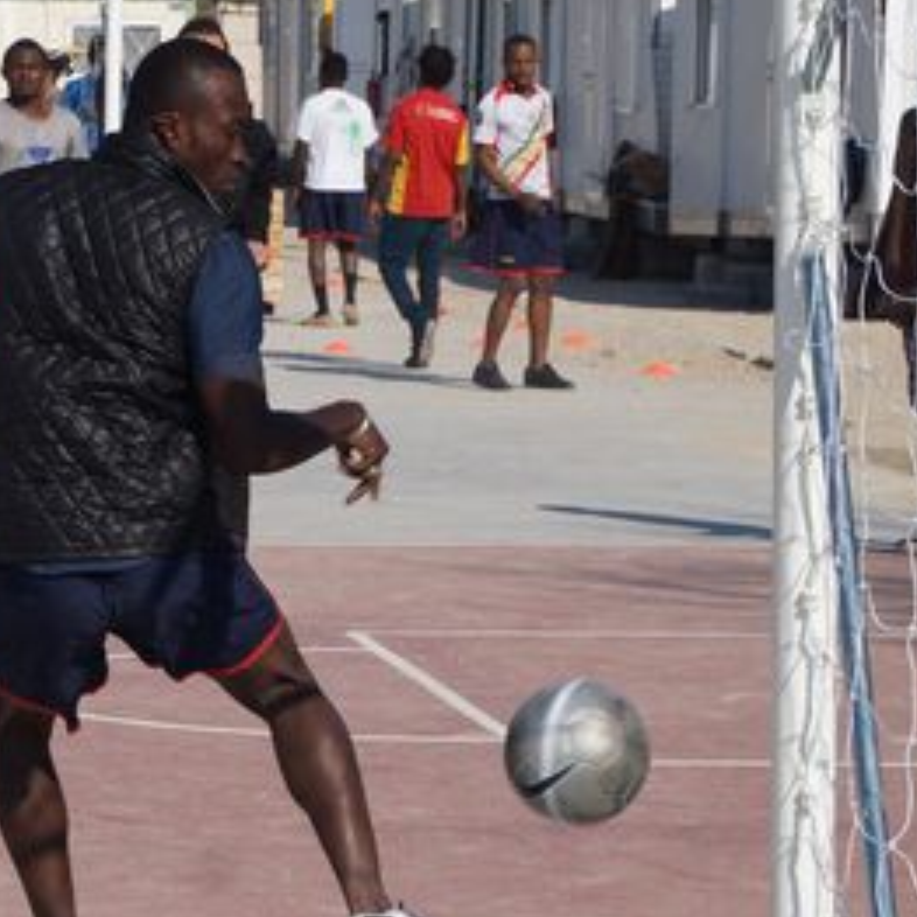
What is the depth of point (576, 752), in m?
7.254
